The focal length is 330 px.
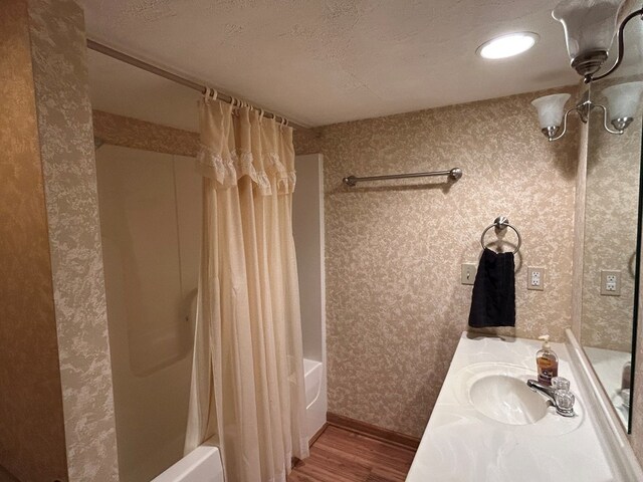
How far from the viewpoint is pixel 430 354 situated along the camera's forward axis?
6.70 ft

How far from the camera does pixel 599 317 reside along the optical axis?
1166 mm

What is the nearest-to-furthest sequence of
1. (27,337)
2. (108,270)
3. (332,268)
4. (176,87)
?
1. (27,337)
2. (176,87)
3. (108,270)
4. (332,268)

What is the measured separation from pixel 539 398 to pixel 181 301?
2.10 metres

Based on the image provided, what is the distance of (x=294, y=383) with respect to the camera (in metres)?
1.94

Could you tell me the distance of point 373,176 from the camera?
2.11m

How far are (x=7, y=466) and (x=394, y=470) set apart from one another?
1851 millimetres

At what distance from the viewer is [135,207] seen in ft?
6.57

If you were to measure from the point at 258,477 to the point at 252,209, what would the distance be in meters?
1.29

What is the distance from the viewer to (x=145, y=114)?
1.90 meters

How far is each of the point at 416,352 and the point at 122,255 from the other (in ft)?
6.16

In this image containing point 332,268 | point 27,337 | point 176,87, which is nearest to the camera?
point 27,337

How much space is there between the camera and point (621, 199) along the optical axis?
3.29ft

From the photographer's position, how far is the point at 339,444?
2.24 m

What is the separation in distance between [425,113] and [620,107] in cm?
105

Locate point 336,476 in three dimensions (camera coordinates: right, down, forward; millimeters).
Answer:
(87, 1410, 1983)

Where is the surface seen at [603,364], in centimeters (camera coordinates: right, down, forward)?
(93, 40, 109)

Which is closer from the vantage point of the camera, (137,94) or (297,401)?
(137,94)

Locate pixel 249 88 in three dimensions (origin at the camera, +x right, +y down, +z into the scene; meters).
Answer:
(-0.34, -0.71, 1.55)

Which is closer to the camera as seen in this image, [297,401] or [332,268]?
[297,401]

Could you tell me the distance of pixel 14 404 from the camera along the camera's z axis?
1027 mm

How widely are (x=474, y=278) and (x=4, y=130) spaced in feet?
6.66

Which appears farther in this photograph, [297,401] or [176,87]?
[297,401]
